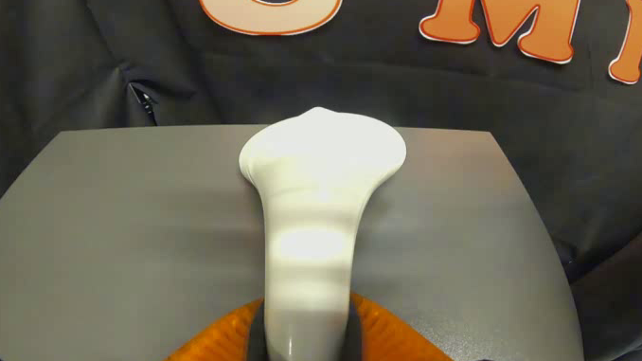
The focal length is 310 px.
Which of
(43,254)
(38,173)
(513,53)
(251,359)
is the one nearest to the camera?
(251,359)

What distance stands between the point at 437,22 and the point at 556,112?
393 millimetres

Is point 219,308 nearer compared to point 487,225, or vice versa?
point 219,308

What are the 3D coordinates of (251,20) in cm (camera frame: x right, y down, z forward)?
(-13.6, -37.1, 53.8)

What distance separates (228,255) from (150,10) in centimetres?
67.2

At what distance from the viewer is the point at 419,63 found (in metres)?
0.572

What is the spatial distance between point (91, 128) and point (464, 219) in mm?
754

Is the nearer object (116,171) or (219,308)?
(219,308)

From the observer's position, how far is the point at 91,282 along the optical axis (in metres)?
0.156

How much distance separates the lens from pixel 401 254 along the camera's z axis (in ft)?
0.593

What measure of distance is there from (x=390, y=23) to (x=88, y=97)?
0.682 meters

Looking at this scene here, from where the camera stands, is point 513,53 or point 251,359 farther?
point 513,53

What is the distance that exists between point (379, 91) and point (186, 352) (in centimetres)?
64.3

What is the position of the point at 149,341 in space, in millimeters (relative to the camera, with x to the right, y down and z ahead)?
(-96, 106, 134)

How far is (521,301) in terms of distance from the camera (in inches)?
5.86

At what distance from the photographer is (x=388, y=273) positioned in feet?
0.563

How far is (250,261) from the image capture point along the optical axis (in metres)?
0.182

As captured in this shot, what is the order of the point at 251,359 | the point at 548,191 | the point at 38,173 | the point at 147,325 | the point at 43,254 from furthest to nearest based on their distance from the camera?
the point at 548,191 → the point at 38,173 → the point at 43,254 → the point at 147,325 → the point at 251,359

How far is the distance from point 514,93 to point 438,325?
0.653m

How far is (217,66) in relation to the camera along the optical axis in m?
0.637

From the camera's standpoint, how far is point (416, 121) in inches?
26.66

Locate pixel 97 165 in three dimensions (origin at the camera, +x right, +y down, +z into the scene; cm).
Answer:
(-21.8, -1.7, 24.6)

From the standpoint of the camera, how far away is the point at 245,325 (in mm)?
110
